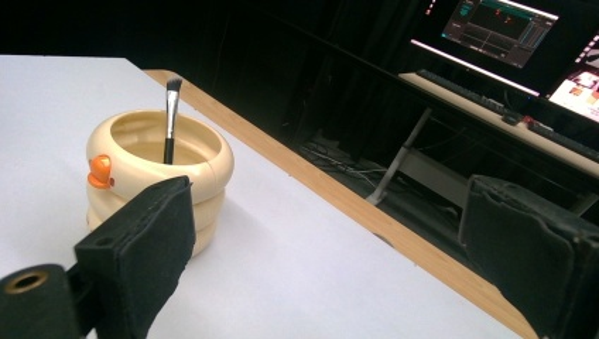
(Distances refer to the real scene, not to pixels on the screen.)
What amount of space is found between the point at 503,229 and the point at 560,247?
14 millimetres

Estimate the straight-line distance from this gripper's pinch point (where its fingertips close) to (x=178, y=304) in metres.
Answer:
0.183

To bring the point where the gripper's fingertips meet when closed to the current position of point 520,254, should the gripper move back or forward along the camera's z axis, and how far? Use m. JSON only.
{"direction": "back", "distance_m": 0.043}

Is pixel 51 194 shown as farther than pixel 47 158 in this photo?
No

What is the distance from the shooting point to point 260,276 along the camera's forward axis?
28.1 cm

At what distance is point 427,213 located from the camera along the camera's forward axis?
198.7 centimetres

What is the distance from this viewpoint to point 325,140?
7.673ft

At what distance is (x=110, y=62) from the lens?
0.528 m

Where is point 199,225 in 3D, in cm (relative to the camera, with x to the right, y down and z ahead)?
(-7.8, 4.4, 24.1)

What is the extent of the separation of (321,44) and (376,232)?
3.051 ft

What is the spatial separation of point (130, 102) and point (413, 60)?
181.9 cm

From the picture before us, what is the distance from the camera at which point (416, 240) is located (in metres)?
0.455

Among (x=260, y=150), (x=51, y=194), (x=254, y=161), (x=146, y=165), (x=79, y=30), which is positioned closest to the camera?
(x=146, y=165)

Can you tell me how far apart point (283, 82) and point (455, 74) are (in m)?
0.873

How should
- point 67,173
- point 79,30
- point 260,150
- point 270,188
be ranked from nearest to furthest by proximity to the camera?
point 67,173
point 270,188
point 260,150
point 79,30

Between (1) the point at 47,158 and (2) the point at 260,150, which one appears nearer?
(1) the point at 47,158

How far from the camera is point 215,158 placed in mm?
228

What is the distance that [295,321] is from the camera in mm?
256

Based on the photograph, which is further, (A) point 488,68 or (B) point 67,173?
(A) point 488,68

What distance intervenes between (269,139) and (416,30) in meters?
1.348

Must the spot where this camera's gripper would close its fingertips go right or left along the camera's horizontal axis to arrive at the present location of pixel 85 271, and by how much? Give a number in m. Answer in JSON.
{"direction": "left", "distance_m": 0.049}

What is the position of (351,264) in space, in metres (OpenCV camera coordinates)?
(0.057, 0.104, 0.334)

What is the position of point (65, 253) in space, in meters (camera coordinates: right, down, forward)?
(-0.178, 0.064, 0.232)

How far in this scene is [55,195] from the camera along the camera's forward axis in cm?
27.2

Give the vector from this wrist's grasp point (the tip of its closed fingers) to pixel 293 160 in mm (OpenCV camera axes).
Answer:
(-19, -22, 410)

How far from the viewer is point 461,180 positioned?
5.296 feet

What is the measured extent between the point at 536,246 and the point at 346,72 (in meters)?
2.160
